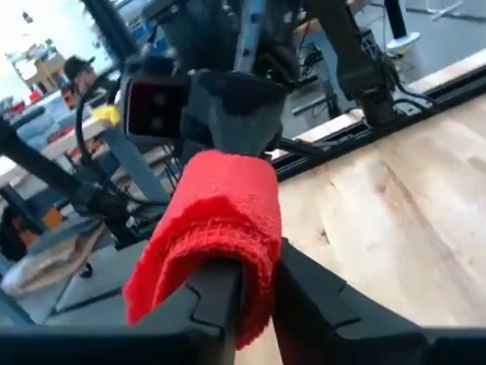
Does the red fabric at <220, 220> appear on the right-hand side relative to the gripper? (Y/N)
N

